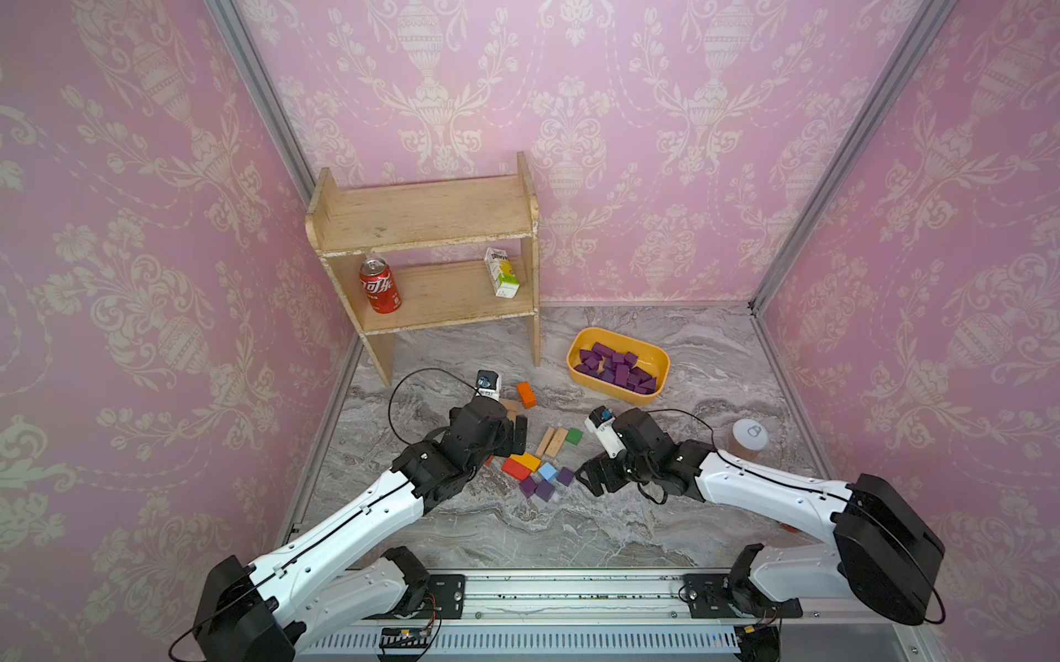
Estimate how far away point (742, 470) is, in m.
0.552
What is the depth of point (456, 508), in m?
0.859
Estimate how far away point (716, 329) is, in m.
1.175
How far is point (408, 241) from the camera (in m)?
0.738
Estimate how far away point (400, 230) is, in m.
0.759
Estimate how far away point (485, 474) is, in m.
0.906
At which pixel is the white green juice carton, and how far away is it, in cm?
(504, 283), 90.6 cm
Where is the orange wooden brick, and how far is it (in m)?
(529, 400), 0.999 m
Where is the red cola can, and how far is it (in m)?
(377, 280), 0.839 m
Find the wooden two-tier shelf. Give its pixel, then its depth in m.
(414, 256), 1.133 m
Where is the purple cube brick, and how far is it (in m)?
(544, 490), 0.862 m
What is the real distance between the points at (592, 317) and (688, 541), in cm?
62.7
